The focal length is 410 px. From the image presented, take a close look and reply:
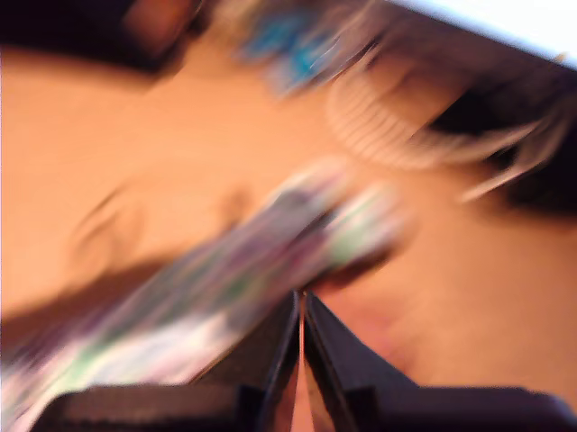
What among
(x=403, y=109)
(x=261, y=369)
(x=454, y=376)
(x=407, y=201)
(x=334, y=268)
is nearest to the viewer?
(x=261, y=369)

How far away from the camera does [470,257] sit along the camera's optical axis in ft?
1.160

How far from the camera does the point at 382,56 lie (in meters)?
0.545

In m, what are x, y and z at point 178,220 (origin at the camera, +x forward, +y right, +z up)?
(0.373, -0.106, -0.002)

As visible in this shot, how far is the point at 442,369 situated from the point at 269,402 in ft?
0.831

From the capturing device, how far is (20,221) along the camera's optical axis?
14.54 inches

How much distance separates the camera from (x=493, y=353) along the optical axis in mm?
301

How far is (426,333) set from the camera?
0.310m

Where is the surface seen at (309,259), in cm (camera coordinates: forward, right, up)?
(34.2, 1.3, -3.5)

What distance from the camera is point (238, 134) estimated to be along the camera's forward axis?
45.0 cm

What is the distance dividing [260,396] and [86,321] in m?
0.287

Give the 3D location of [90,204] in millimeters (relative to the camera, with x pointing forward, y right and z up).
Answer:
(383, -190, 13)

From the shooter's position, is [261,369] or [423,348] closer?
[261,369]

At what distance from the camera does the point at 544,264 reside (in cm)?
35.0

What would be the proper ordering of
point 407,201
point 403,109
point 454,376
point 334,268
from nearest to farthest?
point 454,376 < point 334,268 < point 407,201 < point 403,109

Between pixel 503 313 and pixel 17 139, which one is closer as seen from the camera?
pixel 503 313

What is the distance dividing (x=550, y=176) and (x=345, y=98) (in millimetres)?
233

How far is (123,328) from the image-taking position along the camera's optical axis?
0.998 ft

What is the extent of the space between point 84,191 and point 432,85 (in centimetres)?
41.4

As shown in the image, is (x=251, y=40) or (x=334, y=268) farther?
(x=251, y=40)

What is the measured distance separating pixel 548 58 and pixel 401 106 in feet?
0.536

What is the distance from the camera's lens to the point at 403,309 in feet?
1.056

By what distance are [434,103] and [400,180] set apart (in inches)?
5.43
